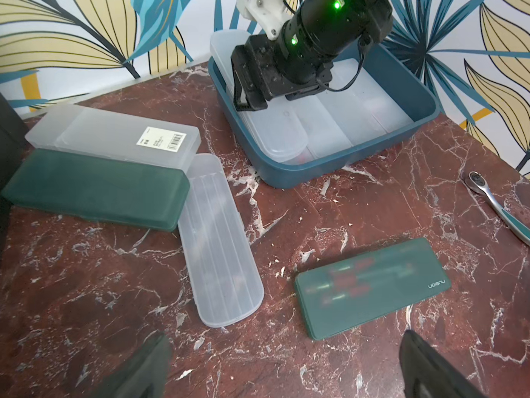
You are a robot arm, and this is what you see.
Which half of the photo should I crop off to keep the green case @ [363, 287], left or right?
Answer:
left
To reach the green case @ [363, 287] from the image centre, should the gripper move away from or towards the image's right edge?
Answer:
towards
